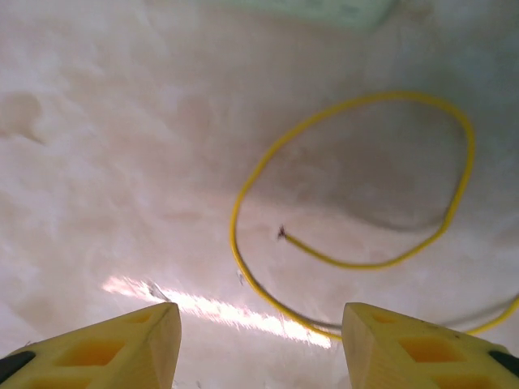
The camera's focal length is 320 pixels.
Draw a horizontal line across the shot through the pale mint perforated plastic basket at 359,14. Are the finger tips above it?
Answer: no
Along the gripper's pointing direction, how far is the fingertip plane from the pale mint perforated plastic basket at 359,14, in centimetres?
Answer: 10.2
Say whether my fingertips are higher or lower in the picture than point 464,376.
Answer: higher
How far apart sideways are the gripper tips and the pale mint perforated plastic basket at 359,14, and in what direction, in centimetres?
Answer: right: 4.7
